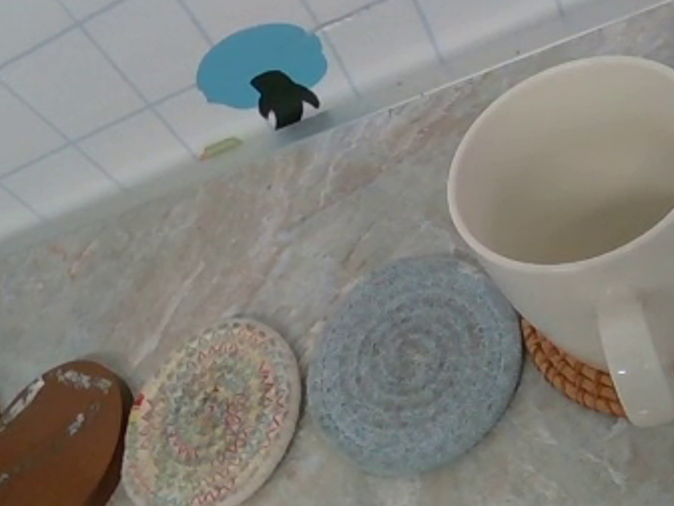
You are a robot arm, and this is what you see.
[request] What's the range from the camera to point column 245, row 272? Roughly is fine.
[reply] 18 inches.
[request] Is the distance from the camera to point column 536, row 139 smaller than the distance from the camera to point column 233, row 143? Return a boolean.
[reply] True
[request] how about point column 323, row 340, is it farther than 22 inches from the camera
Return a boolean.
[reply] False
[request] distance camera point column 85, row 53
Roughly is fine.
[reply] 20 inches.
[request] What's the camera's distance to point column 412, row 209? Roughly is fine.
[reply] 16 inches.
[request] Any idea how far point column 412, row 209 is from point column 61, row 147? Roughly is fine.
[reply] 12 inches.
